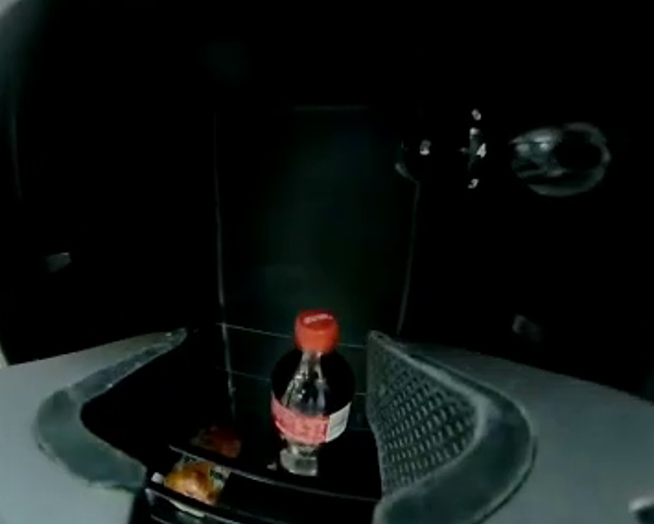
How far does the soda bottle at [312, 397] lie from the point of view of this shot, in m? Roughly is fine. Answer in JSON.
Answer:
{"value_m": 0.19}
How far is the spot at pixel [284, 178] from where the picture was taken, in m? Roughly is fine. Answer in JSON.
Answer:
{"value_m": 0.37}
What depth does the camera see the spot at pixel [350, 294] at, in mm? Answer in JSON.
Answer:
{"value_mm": 416}
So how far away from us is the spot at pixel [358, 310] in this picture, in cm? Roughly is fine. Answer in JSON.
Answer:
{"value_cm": 42}
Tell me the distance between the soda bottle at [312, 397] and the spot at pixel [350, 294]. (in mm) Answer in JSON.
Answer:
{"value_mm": 233}
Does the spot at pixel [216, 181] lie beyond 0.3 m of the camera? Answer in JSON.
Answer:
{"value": true}
